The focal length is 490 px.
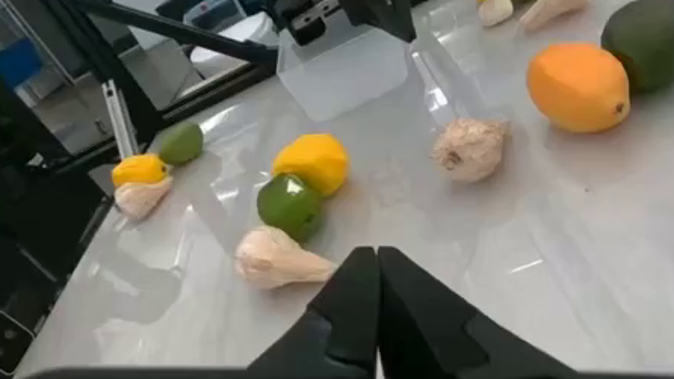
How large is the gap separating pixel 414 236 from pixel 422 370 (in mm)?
241

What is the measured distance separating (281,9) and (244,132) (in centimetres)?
18.0

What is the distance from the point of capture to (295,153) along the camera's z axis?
379 millimetres

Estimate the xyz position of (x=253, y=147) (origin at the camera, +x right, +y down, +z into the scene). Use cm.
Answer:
(-9.2, -4.6, 53.7)

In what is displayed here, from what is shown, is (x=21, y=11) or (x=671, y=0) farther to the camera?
(x=21, y=11)

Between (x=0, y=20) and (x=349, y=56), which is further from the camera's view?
(x=0, y=20)

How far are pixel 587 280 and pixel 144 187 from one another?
0.427m

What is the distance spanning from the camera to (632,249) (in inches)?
9.17

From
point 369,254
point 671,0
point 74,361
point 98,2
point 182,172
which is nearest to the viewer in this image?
point 369,254

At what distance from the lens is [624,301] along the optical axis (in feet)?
0.708

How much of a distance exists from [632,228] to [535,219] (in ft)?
0.158

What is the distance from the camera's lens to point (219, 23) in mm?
2559

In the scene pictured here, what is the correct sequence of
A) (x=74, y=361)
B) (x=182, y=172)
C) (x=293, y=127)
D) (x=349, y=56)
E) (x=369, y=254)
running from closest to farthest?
(x=369, y=254), (x=74, y=361), (x=349, y=56), (x=293, y=127), (x=182, y=172)

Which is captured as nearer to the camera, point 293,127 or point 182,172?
point 293,127

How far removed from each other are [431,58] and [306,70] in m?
0.135

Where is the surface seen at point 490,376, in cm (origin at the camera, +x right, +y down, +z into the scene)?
(1.7, 2.1, 5.7)

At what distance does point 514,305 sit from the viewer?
0.239 metres

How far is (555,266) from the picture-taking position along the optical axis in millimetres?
246

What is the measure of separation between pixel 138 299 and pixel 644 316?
0.349 metres

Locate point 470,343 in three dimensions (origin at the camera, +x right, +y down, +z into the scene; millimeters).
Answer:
(18, 20, 65)

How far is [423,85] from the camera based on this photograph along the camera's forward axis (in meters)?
0.468

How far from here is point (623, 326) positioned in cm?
20.7

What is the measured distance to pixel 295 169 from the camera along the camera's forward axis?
1.228 ft
